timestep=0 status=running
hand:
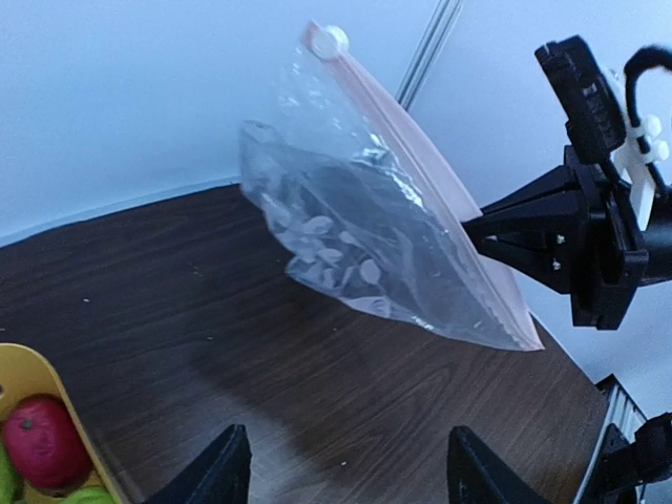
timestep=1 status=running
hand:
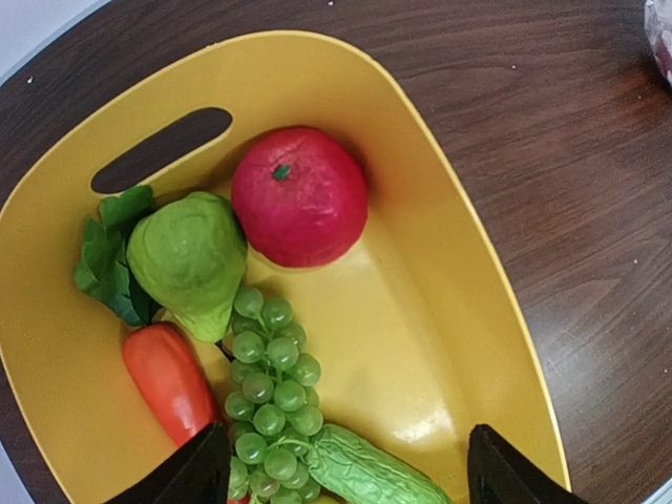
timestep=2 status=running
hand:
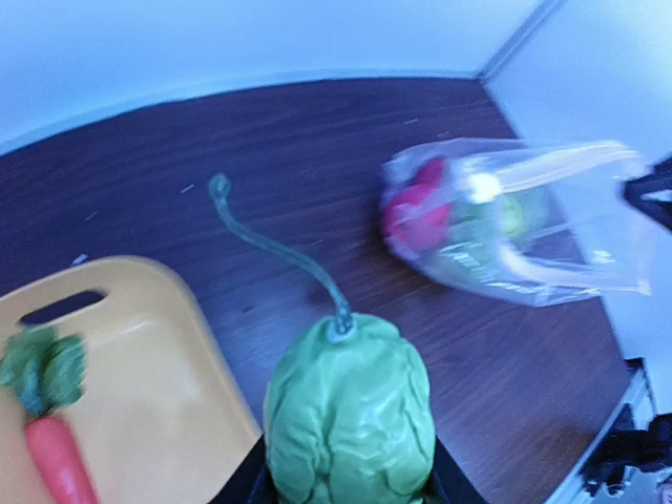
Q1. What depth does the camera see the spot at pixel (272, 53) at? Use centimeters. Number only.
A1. 41.6

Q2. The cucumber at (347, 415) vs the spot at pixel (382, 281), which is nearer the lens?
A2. cucumber at (347, 415)

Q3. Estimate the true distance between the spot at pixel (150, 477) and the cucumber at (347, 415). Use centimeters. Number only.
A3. 30.1

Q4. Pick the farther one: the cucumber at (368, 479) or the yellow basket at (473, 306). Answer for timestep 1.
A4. cucumber

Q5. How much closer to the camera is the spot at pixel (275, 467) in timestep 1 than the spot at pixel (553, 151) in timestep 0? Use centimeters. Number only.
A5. 35.8

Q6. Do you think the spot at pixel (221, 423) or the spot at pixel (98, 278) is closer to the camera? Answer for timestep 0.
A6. spot at pixel (221, 423)

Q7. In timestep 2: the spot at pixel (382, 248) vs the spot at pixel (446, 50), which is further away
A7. spot at pixel (446, 50)

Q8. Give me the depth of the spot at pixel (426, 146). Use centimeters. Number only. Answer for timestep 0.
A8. 17.6

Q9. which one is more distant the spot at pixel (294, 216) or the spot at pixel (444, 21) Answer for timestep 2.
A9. spot at pixel (444, 21)

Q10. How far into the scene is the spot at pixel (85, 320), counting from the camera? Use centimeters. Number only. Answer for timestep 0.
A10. 30.9

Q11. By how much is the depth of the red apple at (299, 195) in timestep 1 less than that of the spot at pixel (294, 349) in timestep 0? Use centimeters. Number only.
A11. 22.8

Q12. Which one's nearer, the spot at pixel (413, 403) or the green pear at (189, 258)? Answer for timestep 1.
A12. green pear at (189, 258)

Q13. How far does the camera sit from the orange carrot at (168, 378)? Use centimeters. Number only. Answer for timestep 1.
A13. 18.6

